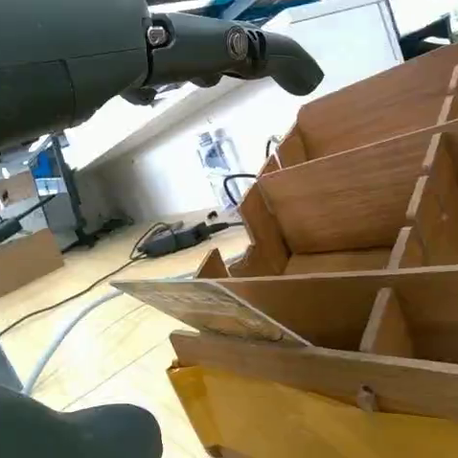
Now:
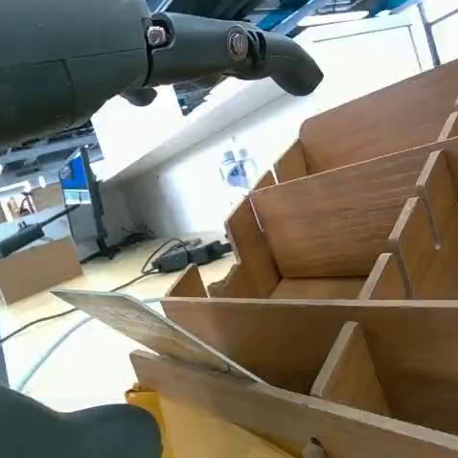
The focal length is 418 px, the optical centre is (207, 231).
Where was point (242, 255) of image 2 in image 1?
[257, 236]
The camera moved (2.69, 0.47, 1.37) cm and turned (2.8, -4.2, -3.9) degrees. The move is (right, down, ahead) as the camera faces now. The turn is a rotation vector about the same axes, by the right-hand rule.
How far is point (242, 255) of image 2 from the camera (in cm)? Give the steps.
Same point in image 1: (257, 236)
Lens distortion: small
Without the rotation = (257, 236) rotated by (-2.8, 4.2, 3.9) degrees = (287, 261)
Disparity in x = 287 - 242 = 45 px
Pixels from centre = 287 - 207 = 80 px
Depth = (focal length × move right - pixels from centre × move ahead) / disparity = (418 × 2.69 - 80 × 1.37) / 45 = (1124.42 - 109.6) / 45 = 1014.82 / 45 = 22.6 cm
